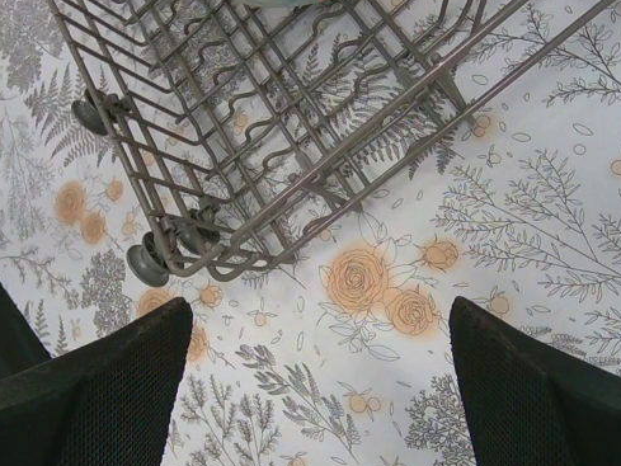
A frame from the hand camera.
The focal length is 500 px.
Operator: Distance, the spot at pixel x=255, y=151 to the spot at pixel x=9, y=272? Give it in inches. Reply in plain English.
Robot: About 11.6 inches, straight-line.
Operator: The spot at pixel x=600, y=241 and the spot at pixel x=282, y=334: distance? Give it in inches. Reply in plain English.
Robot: Around 8.0 inches, point to point.
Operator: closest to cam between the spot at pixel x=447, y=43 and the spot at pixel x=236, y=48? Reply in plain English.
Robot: That's the spot at pixel x=447, y=43.
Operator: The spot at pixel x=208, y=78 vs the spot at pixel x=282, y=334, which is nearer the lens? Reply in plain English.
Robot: Should be the spot at pixel x=282, y=334.
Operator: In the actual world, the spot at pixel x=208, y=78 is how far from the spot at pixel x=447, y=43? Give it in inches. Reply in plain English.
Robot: I get 7.4 inches.
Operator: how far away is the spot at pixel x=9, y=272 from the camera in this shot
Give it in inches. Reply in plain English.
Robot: It's 19.1 inches away.
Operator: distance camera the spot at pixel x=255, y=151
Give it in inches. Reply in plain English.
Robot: Close to 14.6 inches.
